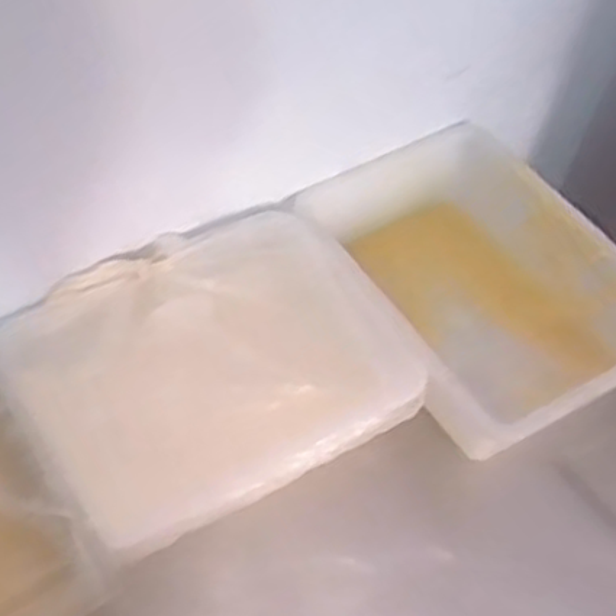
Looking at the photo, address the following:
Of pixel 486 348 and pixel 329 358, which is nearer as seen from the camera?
pixel 329 358

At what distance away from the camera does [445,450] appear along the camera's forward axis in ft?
2.70

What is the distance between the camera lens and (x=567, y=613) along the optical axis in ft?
2.47

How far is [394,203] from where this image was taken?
0.91 metres

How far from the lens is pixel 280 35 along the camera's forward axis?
1.01m

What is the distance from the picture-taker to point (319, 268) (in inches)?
31.54

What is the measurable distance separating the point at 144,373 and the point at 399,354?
0.22 metres

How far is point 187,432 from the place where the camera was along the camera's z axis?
74.8cm

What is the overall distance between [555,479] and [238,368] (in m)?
0.29

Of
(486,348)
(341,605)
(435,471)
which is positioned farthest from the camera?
(486,348)

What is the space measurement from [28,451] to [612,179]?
72.2 cm

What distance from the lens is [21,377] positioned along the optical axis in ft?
2.37

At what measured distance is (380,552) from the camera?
2.488 feet

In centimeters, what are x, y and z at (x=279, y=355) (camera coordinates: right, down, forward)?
(-2.5, 4.1, 77.9)

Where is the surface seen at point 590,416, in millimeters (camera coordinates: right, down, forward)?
(250, 98, 841)

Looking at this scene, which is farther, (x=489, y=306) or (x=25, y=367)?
(x=489, y=306)

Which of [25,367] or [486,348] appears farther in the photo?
[486,348]

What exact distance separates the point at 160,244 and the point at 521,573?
16.26 inches

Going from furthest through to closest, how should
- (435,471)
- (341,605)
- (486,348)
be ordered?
1. (486,348)
2. (435,471)
3. (341,605)

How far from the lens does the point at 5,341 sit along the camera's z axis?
0.74 meters

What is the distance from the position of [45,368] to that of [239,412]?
166 millimetres

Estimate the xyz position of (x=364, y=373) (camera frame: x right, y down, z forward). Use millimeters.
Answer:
(47, 56, 782)

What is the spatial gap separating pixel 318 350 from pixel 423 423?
0.13m
